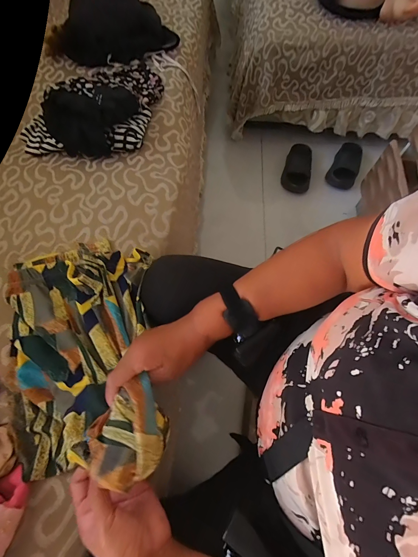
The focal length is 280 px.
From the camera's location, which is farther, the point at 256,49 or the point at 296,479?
the point at 256,49

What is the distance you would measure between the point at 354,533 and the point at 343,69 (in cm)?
110.3

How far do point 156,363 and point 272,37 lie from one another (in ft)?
3.266

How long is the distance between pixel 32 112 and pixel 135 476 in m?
0.822

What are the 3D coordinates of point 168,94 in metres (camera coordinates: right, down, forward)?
(-0.103, -0.468, 0.698)

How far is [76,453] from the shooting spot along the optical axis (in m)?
0.316

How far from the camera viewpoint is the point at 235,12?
1.097 meters

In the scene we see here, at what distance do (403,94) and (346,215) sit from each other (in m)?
0.404

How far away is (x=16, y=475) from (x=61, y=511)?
7.3 centimetres

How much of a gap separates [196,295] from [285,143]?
951 mm

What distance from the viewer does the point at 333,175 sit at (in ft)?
3.296

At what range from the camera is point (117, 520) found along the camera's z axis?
0.280 m

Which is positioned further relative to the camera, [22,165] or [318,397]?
[22,165]

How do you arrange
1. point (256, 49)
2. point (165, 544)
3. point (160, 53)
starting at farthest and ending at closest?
point (256, 49) → point (160, 53) → point (165, 544)

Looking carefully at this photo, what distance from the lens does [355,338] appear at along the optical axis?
0.245 metres

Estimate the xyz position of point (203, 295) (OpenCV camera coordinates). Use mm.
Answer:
(-9, 28, 456)

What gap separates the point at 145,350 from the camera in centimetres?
32.7

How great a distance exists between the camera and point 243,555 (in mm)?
284

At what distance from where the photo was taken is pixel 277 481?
1.052ft

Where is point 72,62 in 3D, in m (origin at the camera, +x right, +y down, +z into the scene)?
(-0.369, -0.586, 0.746)

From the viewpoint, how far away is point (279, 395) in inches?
13.77

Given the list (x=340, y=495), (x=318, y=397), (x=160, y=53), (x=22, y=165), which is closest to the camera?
(x=340, y=495)

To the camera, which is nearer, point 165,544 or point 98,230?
point 165,544
